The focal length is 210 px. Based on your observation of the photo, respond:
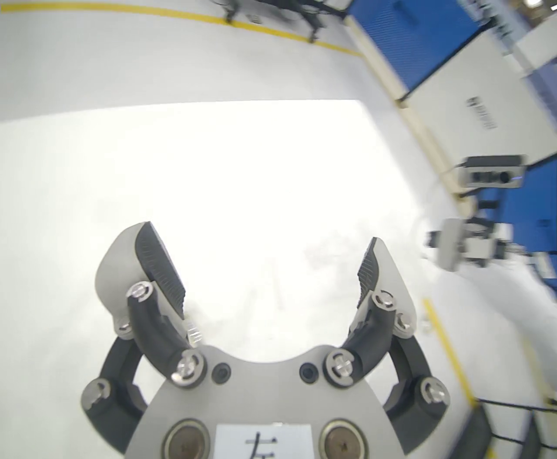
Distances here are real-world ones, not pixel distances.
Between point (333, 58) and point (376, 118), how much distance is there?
80.5cm

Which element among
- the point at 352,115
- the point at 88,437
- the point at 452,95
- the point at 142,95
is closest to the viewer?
the point at 88,437

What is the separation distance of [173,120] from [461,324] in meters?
2.10

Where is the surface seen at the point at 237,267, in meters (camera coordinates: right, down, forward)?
(-0.051, 0.058, 0.318)

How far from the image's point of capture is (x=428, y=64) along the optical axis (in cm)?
216.4

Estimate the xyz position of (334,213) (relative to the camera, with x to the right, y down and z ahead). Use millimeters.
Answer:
(136, -34, 445)

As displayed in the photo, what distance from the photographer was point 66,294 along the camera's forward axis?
0.22m

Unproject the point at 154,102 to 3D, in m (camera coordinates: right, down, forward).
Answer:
(-0.641, -0.701, 1.107)

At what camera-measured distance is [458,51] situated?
75.09 inches

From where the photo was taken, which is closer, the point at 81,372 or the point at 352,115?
the point at 81,372

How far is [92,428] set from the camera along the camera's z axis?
193 mm

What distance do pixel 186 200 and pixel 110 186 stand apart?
98 mm

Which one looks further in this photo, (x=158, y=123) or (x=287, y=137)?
(x=287, y=137)

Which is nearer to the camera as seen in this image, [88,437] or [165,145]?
[88,437]

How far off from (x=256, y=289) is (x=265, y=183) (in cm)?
19.0

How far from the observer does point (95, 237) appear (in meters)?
0.24

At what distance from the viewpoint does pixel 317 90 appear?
1830 mm

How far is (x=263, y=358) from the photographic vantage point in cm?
29.7

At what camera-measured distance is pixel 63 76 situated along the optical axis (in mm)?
927

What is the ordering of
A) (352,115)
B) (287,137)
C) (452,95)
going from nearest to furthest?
(287,137) → (352,115) → (452,95)

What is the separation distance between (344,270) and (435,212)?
7.984ft

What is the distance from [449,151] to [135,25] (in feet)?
10.45

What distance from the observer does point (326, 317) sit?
1.197ft
